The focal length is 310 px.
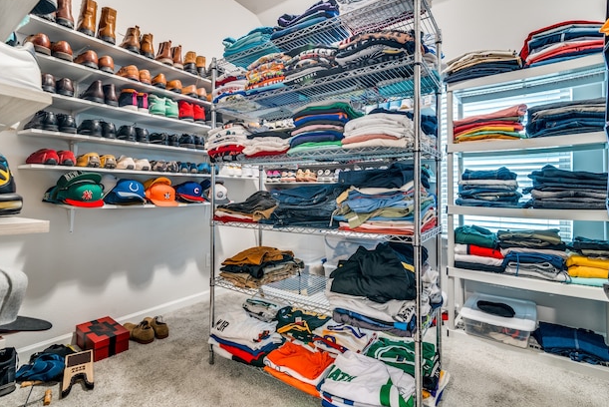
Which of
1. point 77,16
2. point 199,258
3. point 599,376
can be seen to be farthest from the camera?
point 199,258

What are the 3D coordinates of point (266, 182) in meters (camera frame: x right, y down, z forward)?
(-0.40, -0.23, 3.31)

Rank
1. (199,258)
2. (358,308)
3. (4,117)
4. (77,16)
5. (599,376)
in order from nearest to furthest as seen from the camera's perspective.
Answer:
(4,117) < (358,308) < (599,376) < (77,16) < (199,258)

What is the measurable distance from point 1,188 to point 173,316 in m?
2.15

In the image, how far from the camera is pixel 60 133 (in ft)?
6.36

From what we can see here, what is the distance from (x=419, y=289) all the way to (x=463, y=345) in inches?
49.9

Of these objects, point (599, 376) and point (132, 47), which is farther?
point (132, 47)

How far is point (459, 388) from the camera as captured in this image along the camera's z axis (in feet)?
5.63

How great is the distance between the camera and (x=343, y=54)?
150 cm

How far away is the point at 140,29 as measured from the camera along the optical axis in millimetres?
2503

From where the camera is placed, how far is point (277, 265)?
2102 mm

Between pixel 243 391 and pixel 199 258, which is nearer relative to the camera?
pixel 243 391

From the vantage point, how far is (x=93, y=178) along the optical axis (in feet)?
6.67

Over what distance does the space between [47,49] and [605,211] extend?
11.4ft

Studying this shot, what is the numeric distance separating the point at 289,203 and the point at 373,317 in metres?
0.79

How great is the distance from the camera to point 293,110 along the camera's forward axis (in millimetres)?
2195

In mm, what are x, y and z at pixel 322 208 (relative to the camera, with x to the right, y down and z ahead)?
(103, 31, 1755)

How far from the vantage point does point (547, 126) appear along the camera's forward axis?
201cm

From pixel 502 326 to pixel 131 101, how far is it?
3.04 meters

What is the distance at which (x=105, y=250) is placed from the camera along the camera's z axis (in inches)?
94.9

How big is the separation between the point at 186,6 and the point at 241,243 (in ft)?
7.86

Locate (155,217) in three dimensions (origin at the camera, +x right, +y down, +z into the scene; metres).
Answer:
(-1.32, 0.13, 2.74)
